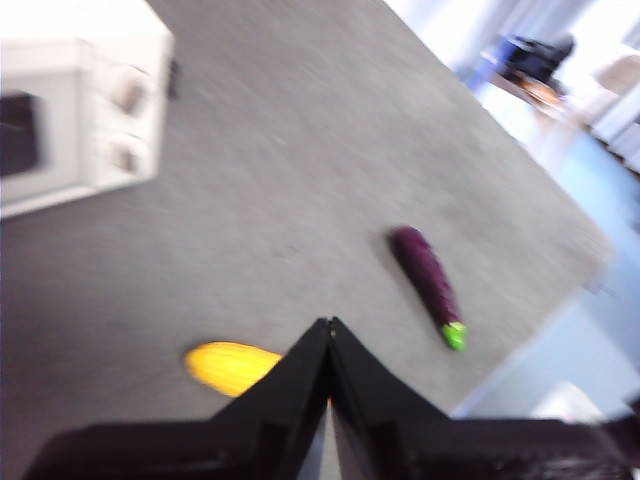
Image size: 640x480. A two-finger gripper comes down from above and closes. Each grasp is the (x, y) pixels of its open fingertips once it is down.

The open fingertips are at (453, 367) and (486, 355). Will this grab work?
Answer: No

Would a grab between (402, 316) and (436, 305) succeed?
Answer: No

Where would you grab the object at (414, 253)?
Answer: [[406, 294], [453, 289]]

